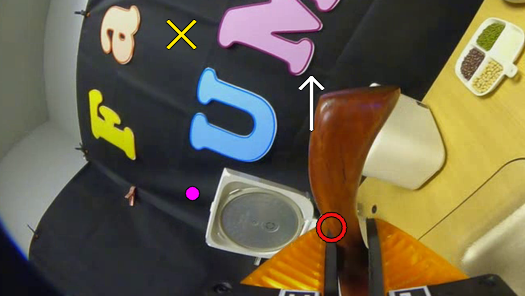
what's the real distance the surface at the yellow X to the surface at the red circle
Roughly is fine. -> About 83 cm.
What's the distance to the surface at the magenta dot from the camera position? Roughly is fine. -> About 112 cm.
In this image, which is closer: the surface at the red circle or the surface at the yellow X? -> The surface at the red circle.
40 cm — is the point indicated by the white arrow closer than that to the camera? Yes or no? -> No.
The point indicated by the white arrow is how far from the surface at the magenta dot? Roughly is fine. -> About 78 cm.
